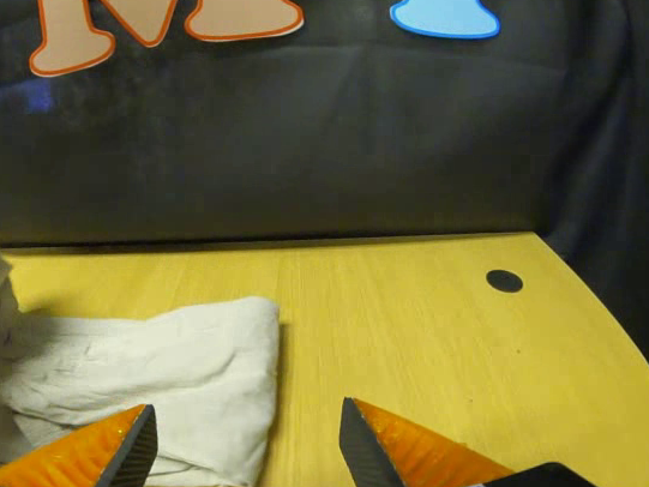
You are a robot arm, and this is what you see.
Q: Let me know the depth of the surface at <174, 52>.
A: 38.7 centimetres
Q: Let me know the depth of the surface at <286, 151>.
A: 49.0 centimetres
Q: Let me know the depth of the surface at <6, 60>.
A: 32.2 centimetres
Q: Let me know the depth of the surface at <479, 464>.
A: 9.5 centimetres
